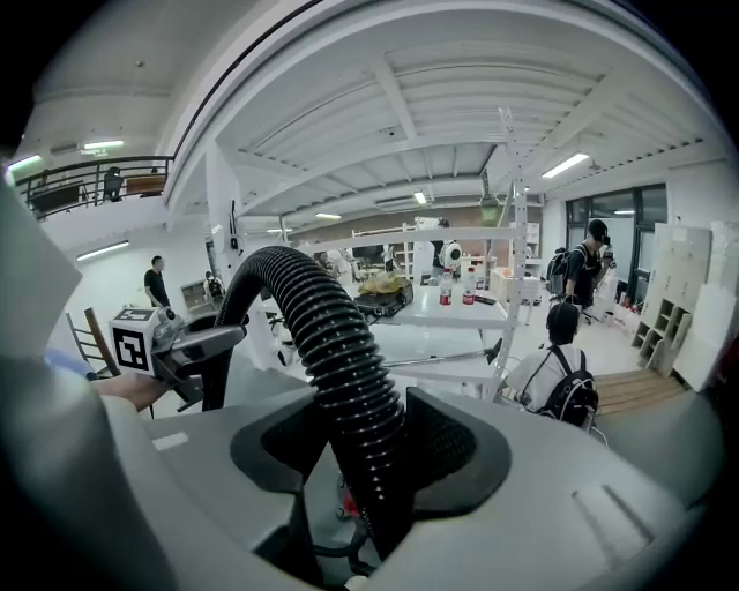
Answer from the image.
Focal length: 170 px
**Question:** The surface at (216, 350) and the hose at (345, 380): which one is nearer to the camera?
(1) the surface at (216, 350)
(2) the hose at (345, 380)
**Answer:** 2

